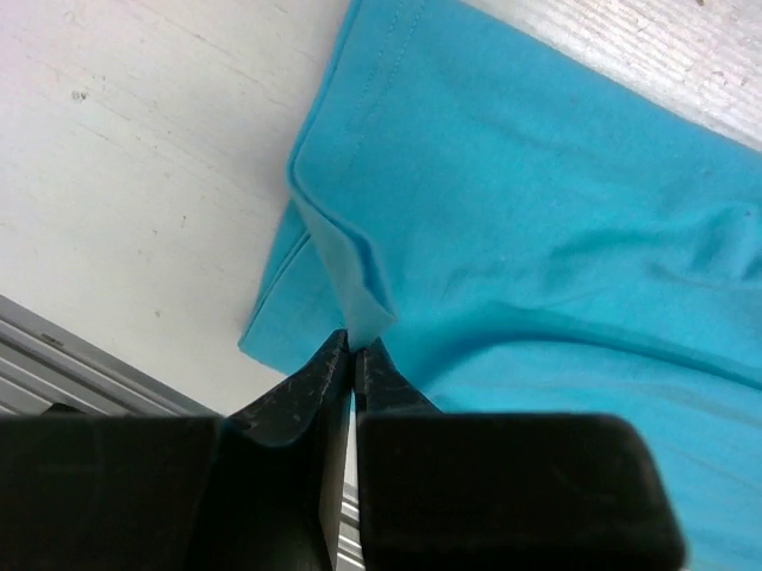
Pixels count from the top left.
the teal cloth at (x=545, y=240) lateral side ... Right.
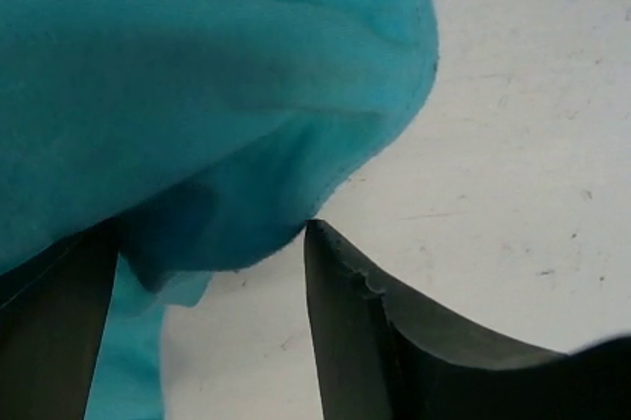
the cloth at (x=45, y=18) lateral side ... Left.
